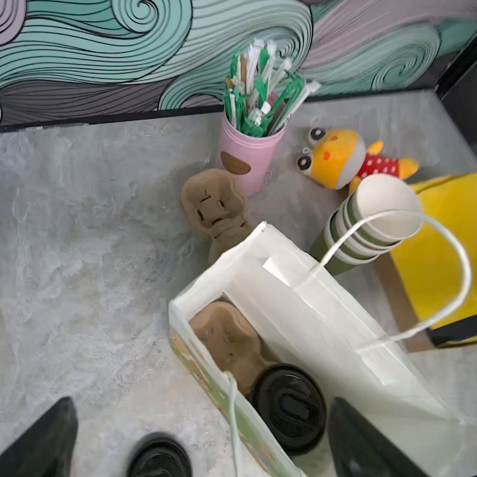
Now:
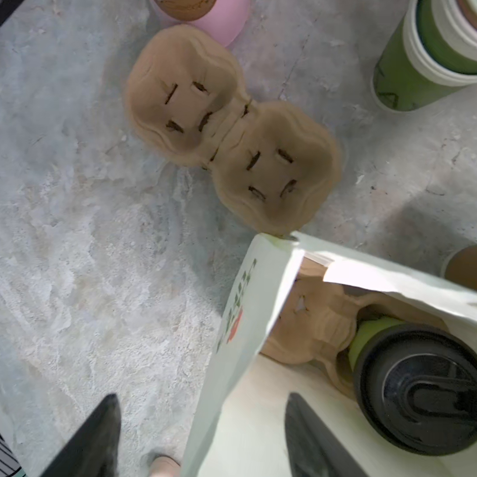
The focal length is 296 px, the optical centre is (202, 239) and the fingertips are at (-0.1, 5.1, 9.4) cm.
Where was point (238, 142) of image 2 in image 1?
[233, 236]
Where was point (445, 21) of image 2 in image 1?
[340, 230]
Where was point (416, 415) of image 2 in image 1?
[281, 413]
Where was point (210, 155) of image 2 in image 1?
[216, 234]
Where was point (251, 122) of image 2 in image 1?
[243, 231]
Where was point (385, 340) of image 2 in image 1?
[276, 368]
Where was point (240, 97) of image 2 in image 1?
[242, 217]
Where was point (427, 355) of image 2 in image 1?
[296, 379]
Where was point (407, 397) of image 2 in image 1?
[278, 399]
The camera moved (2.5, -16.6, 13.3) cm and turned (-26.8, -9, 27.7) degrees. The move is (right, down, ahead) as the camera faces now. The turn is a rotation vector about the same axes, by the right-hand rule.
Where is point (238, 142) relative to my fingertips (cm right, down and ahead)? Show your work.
Match in image 1: (233, 236)
Lens distortion: small, but non-square pixels can throw off triangulation
Depth: about 28.2 cm
Right of the camera: about 3.5 cm
Down from the camera: about -8.7 cm
From the fingertips = (right, down, depth) - fingertips = (3.5, -8.7, 28.2) - (-0.1, 5.1, 9.4) = (3.6, -13.8, 18.8) cm
If I closed now, would that point be between the fingertips? no
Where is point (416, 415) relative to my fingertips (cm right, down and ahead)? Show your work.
Match in image 1: (281, 413)
Lens distortion: small
Corrected for the turn = (281, 413) rotated by (26.8, 9, -27.7) degrees = (358, 206)
Parallax in y = 206 - 415 = -209 px
Pixels from centre = 206 - 239 = -33 px
Depth = (focal length * move down - pixels from centre * move ahead) / parallax = (296 * (-16.6) - (-33) * 13.3) / (-209) = (-4913.6 - (-438.9)) / (-209) = -4474.7 / (-209) = 21.4 cm
Right of the camera: about 15.6 cm
Down from the camera: about 11.9 cm
From the fingertips = (right, down, depth) - fingertips = (15.6, 11.9, 21.4) - (-0.1, 5.1, 9.4) = (15.7, 6.8, 12.0) cm
If I closed now, would that point be between the fingertips? no
